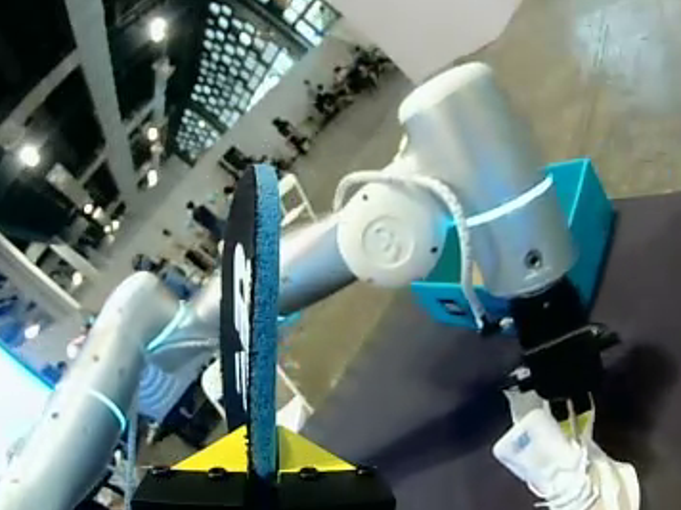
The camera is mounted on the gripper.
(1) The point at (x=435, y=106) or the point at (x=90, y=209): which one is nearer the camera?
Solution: The point at (x=435, y=106)
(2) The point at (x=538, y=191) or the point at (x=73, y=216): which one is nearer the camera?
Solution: The point at (x=538, y=191)
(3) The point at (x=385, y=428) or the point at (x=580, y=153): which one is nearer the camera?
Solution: The point at (x=385, y=428)
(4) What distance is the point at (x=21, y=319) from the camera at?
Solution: 18.5 ft
